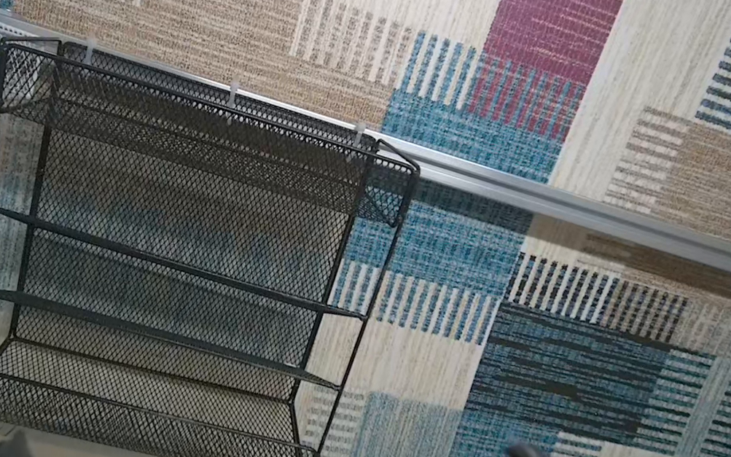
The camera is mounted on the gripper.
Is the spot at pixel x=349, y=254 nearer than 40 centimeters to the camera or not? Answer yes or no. No
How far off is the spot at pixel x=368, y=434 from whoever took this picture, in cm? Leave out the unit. 64.9
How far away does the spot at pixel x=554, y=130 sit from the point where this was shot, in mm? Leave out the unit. 609
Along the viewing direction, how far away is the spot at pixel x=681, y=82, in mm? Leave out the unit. 634
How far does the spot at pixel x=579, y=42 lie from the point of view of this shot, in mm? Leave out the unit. 584
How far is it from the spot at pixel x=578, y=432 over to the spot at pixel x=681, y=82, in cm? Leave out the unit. 43.0
